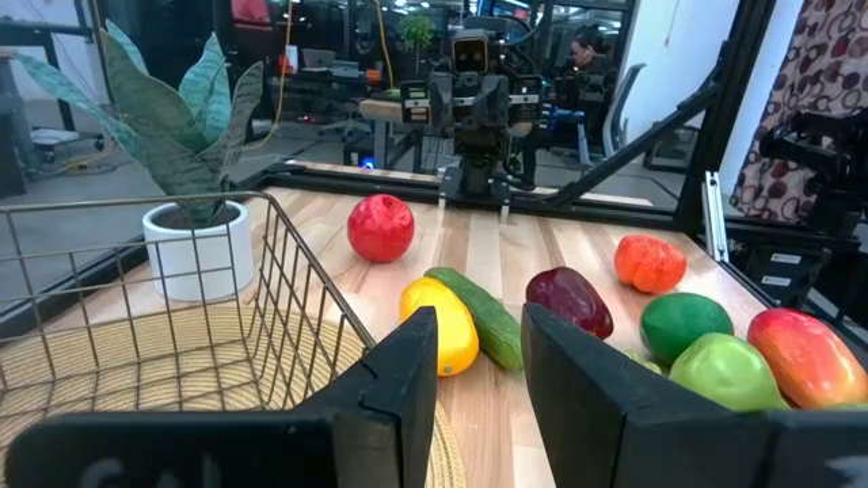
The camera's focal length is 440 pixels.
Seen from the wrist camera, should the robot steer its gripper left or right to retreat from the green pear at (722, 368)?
left

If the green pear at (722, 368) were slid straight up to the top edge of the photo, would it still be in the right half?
yes

